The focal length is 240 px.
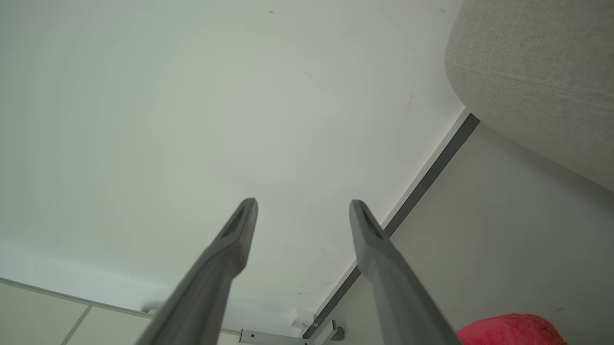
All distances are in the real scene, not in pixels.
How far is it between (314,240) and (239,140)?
0.424 m

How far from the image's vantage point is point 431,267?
0.635 metres

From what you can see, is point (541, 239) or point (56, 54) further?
point (56, 54)

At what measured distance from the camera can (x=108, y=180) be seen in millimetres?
674

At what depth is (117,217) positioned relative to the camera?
74.9 cm

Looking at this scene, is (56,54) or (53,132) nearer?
(56,54)

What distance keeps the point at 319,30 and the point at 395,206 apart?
0.534 metres

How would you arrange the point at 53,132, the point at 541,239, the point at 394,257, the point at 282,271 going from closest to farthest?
the point at 394,257 → the point at 541,239 → the point at 53,132 → the point at 282,271

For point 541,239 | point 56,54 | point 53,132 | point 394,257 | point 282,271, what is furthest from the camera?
point 282,271

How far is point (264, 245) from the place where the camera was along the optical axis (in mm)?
836

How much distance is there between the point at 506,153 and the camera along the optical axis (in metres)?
0.527

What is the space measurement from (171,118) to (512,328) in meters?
0.764

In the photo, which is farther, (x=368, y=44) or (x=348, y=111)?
(x=348, y=111)

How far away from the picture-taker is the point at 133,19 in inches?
18.68

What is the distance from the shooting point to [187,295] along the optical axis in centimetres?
6.3

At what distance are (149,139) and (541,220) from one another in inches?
35.46

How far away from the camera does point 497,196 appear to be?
1.711 ft

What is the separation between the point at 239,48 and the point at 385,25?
322 millimetres

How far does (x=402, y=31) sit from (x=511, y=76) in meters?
0.368

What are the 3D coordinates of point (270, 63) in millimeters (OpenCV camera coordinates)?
(-80, -290, 533)

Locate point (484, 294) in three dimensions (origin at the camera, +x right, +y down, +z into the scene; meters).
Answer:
(0.378, 0.219, 0.484)

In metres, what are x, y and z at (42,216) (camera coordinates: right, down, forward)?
(-0.859, 0.082, 0.730)

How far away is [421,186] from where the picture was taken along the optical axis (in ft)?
2.342
